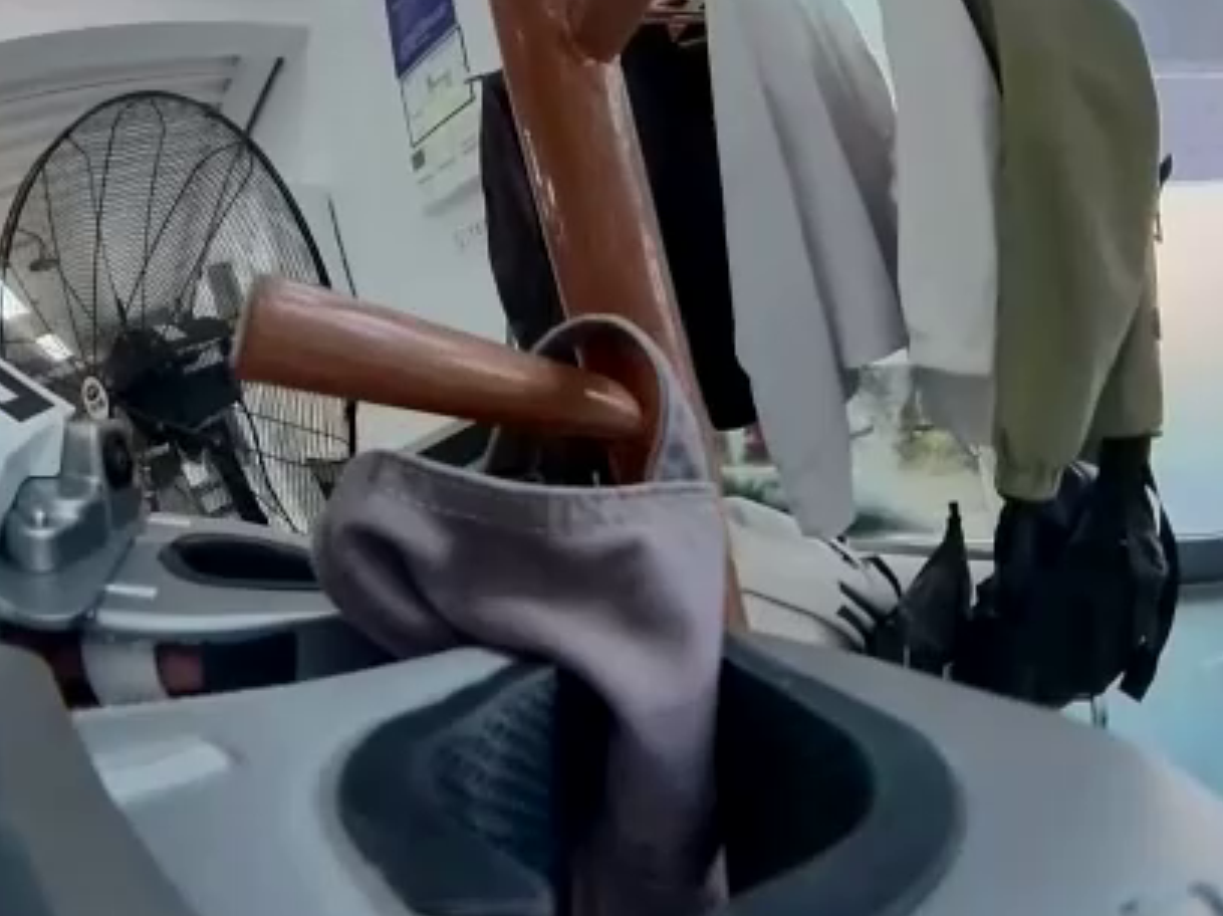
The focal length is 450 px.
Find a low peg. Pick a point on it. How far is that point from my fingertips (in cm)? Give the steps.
Where the fingertips would meet: at (633, 616), depth ~ 10.7 cm
Low peg: at (420, 357), depth ~ 8.6 cm
Ahead = object depth - fingertip depth = 8.6 - 10.7 = -2.1 cm
Right of the fingertips ~ -4.2 cm
Down from the fingertips ~ -6.2 cm
Straight-line distance = sqrt(ahead**2 + right**2 + down**2) = sqrt((-2.1)**2 + (-4.2)**2 + (-6.2)**2) = 7.8 cm
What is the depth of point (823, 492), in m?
0.497
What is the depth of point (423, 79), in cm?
92.9
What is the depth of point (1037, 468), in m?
0.333
